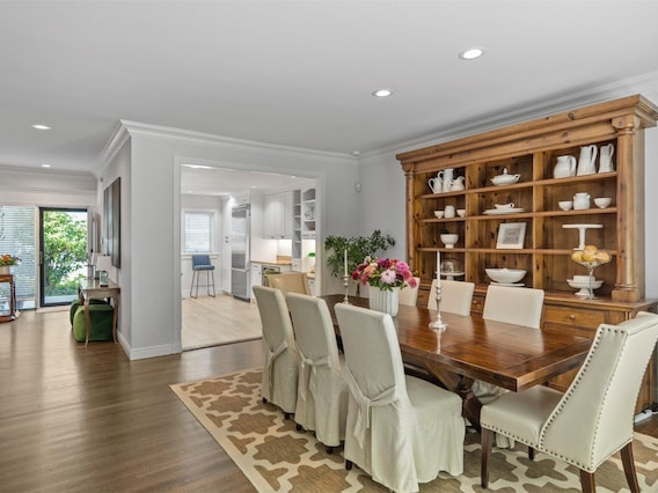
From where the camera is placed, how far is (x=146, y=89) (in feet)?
11.2

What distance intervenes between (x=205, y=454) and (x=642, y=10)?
3601mm

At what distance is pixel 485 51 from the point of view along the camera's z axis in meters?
2.73

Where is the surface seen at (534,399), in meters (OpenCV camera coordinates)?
(1.12, 0.83, 2.24)

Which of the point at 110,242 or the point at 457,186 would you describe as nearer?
the point at 457,186

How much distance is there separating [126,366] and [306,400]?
249 cm

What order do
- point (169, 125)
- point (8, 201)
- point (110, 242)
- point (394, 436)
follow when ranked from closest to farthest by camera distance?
1. point (394, 436)
2. point (169, 125)
3. point (110, 242)
4. point (8, 201)

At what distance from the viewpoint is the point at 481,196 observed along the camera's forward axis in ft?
14.8

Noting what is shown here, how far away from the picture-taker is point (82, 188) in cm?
784

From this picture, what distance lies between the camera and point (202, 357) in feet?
15.4

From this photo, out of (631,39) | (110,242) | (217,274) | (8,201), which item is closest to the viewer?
(631,39)

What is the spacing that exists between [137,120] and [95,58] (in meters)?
1.55

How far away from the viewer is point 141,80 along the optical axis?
3229mm

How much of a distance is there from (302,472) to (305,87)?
109 inches

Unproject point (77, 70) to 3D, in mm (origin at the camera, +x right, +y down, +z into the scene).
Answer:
(-1834, -1287, 3042)

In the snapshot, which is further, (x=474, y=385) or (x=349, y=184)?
(x=349, y=184)

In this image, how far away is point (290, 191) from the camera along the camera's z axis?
795 cm

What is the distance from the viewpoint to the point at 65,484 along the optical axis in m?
2.27

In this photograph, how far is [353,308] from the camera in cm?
219

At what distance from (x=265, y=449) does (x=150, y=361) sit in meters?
2.41

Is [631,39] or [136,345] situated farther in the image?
[136,345]

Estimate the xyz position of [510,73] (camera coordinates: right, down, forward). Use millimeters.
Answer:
(1364, -1303, 3106)

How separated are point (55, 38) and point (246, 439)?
2800 mm
